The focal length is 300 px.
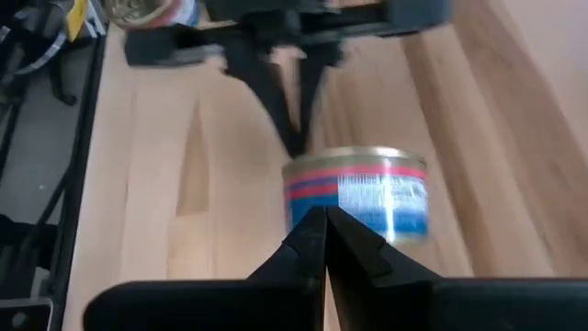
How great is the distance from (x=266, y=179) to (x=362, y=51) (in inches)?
5.55

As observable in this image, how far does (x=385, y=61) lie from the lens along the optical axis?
254 millimetres

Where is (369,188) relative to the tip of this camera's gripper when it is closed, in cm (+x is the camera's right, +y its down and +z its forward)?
(2.2, -0.7, 3.0)

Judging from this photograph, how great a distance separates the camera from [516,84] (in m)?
0.22

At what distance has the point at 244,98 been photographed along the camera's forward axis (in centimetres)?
27.6

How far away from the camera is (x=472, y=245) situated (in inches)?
7.54

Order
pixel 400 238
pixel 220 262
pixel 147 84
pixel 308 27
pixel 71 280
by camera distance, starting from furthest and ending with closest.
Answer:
pixel 147 84
pixel 71 280
pixel 220 262
pixel 308 27
pixel 400 238

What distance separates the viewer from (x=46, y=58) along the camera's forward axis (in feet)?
5.08

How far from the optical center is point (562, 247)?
7.06 inches

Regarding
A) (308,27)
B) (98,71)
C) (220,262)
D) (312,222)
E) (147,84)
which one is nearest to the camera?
(312,222)

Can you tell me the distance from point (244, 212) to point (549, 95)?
0.24m

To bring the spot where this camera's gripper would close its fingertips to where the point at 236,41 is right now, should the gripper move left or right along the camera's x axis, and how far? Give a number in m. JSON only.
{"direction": "left", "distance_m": 0.047}

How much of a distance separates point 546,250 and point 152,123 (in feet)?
1.09

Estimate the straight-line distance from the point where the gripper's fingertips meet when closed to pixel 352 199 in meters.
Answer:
0.03

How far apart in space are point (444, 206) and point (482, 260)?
0.04 meters

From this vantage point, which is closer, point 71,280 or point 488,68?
point 488,68

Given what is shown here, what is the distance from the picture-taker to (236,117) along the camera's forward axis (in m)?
0.27

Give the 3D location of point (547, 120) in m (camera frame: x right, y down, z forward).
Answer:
(0.173, -0.031, 0.206)

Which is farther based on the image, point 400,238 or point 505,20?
point 505,20

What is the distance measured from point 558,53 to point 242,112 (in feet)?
0.83

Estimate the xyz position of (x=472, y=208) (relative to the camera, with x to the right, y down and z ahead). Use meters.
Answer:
(0.116, 0.029, 0.199)

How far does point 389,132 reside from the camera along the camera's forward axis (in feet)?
0.76

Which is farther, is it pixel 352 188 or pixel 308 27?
pixel 308 27

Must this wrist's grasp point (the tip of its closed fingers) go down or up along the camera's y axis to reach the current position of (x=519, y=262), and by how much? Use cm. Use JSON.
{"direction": "down", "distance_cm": 4.2}

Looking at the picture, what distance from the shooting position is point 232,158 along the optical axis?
0.842ft

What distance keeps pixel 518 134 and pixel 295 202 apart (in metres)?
0.17

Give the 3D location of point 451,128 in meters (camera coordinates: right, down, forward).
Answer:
(0.113, -0.028, 0.221)
